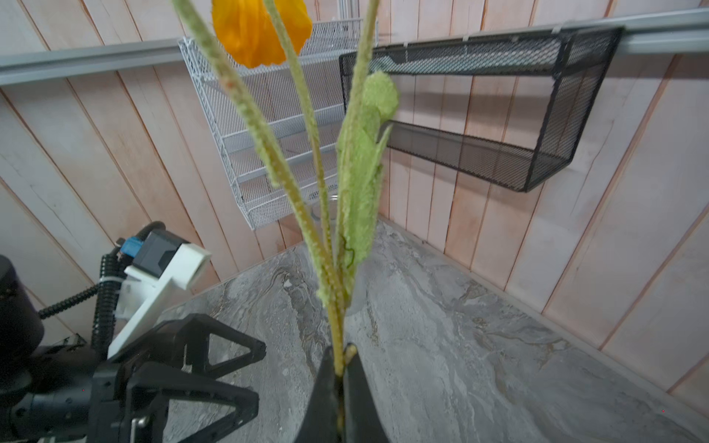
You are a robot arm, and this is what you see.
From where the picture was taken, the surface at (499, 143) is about fourteen inches away.
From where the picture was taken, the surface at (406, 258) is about twenty-two inches away.
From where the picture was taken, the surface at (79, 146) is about sixteen inches away.
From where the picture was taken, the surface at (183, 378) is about six inches away.
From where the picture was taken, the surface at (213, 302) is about twenty-one inches away.
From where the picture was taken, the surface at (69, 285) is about nineteen inches away.
